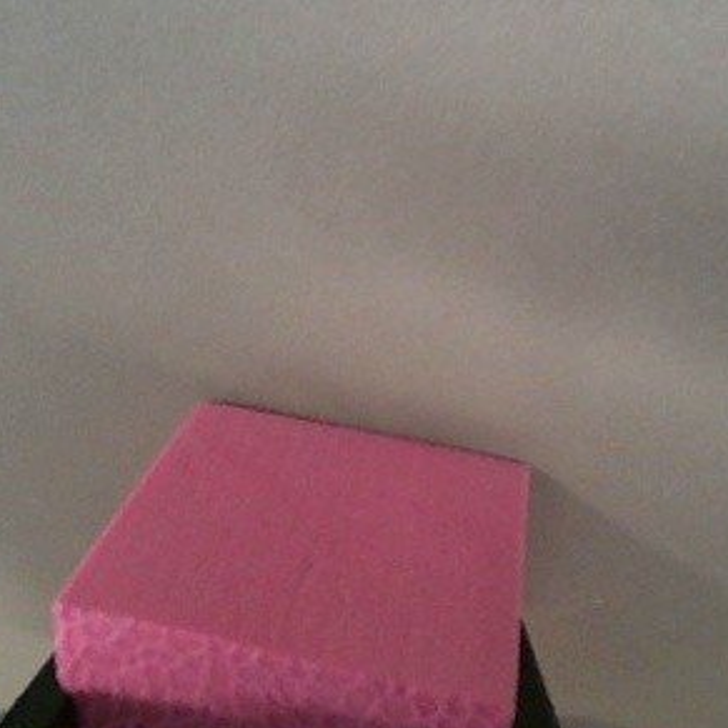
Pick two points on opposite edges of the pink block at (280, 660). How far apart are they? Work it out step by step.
Real span: about 6.0 cm
Opposite edges: (58, 660), (516, 660)
Apparent span = 516 - 58 = 458 px
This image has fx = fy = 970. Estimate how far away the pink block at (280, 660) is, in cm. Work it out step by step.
Depth = focal length * real span / apparent span = 970 * 6.0 / 458 = 12.7 cm
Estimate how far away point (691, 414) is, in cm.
15.9
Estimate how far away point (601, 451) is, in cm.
16.5
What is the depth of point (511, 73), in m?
0.146
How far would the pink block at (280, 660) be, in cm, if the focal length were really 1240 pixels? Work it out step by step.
Depth = focal length * real span / apparent span = 1240 * 6.0 / 458 = 16.2 cm
